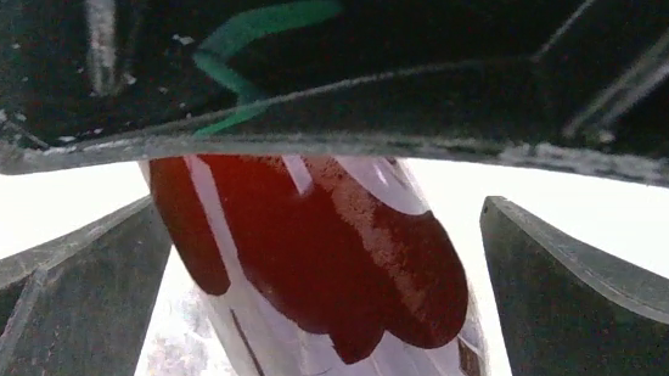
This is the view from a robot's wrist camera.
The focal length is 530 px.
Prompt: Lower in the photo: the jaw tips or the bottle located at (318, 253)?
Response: The bottle located at (318, 253) is lower in the photo.

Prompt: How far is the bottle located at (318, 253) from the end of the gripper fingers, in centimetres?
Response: Estimated at 5.4 centimetres.

